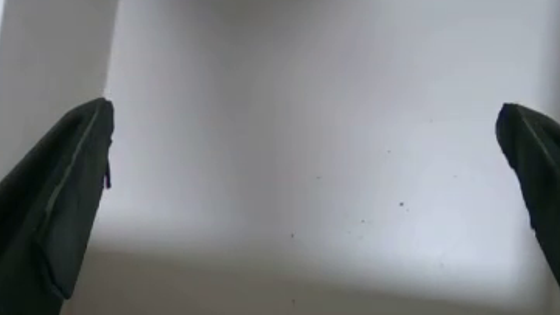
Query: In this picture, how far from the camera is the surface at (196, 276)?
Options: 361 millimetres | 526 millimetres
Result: 361 millimetres
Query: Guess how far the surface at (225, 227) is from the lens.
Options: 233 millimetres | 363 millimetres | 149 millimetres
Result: 363 millimetres
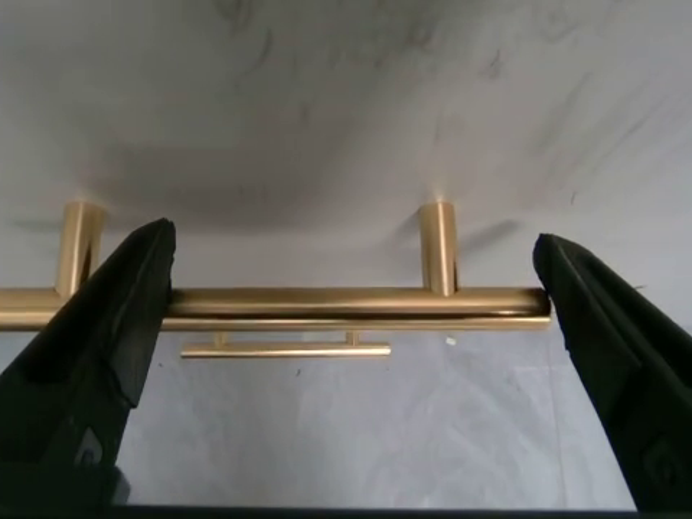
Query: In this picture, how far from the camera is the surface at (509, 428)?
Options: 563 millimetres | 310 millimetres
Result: 563 millimetres
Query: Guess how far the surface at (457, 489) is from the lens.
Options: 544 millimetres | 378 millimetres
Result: 544 millimetres
